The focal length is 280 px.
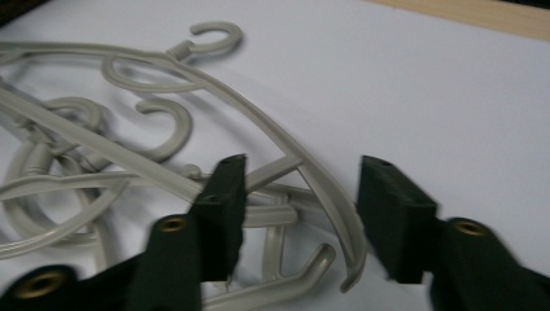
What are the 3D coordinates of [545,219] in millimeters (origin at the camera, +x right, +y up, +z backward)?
(156, -37, -161)

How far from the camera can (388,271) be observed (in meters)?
0.077

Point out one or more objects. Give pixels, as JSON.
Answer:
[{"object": "top hanger", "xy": [323, 195]}]

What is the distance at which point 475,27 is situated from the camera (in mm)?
259

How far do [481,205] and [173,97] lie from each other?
0.240 m

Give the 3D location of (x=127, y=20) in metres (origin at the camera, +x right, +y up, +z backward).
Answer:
(-0.168, 0.155, -0.321)

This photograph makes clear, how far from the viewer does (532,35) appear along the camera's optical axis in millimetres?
276

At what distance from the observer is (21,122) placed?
0.771 feet

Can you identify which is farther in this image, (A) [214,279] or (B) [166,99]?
(B) [166,99]

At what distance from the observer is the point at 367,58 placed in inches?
9.84

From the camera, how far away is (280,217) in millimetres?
166

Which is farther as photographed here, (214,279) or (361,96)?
(361,96)

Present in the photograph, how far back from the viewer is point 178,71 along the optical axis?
0.262 meters

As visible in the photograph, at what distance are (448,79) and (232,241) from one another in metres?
0.231

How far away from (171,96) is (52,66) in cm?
14.6

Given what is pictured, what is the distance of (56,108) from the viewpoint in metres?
0.248

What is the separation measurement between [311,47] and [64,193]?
235 mm

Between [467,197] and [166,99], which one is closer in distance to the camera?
[467,197]
